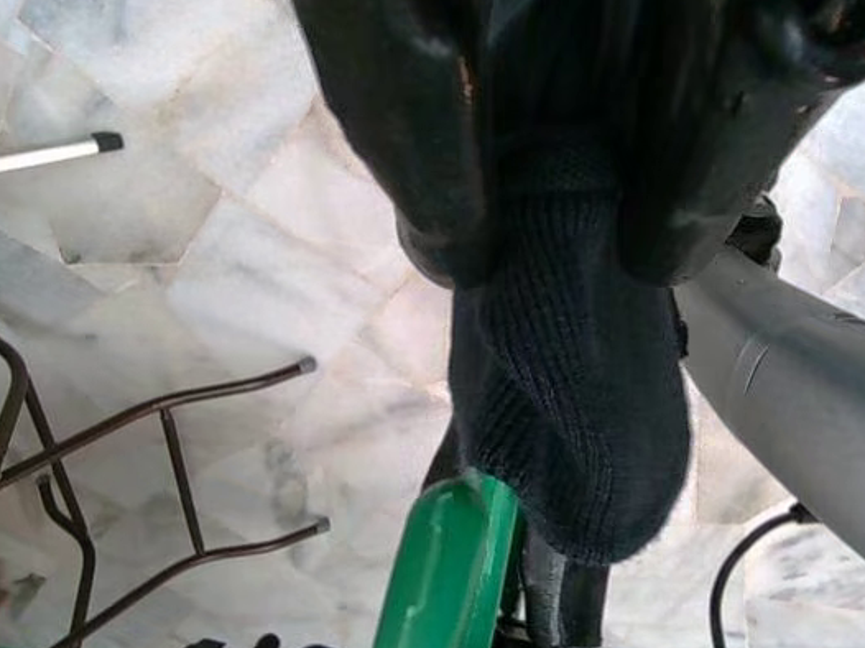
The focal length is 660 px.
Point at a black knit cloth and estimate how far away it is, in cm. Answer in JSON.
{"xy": [564, 356], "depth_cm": 8.1}
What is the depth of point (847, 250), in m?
0.877
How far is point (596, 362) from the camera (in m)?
0.082
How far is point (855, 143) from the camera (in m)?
0.807
